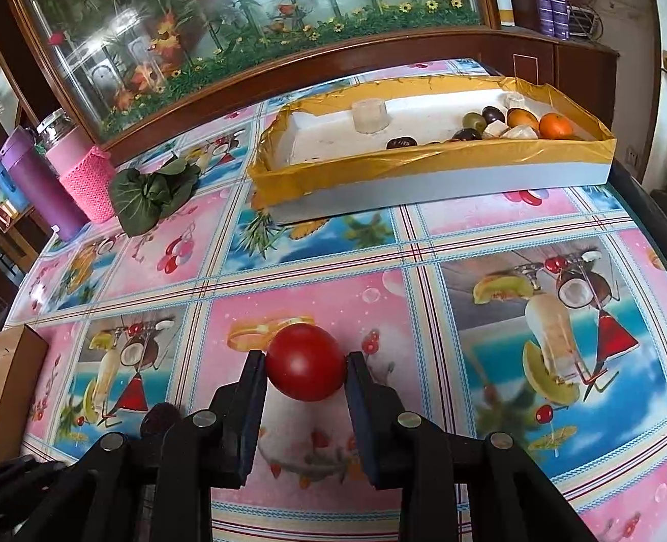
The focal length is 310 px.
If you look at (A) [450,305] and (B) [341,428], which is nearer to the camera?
(B) [341,428]

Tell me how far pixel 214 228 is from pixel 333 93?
204 mm

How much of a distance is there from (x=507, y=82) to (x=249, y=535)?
0.46 meters

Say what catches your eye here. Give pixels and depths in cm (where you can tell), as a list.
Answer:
- taped tray (434, 172): 18.7 cm
- cardboard box (15, 360)
- tomato (306, 362): 10.9 cm

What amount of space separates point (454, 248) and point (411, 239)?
29 millimetres

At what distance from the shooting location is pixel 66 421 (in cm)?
15.5

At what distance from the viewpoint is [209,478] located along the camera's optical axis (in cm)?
6.1

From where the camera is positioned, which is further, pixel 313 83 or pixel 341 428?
pixel 313 83

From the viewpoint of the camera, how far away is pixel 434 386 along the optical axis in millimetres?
132

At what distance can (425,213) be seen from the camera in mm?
205

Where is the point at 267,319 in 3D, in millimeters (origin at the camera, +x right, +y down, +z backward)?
(-39, 28, -179)

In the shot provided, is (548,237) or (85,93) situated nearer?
(548,237)

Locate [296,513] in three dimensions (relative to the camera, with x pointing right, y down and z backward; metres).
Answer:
(-0.013, 0.105, -0.105)

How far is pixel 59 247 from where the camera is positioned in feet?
1.25

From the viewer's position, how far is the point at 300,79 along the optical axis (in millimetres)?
978

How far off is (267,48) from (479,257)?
1.18 meters

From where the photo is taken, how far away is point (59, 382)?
183 millimetres

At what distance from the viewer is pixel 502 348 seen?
0.13 m
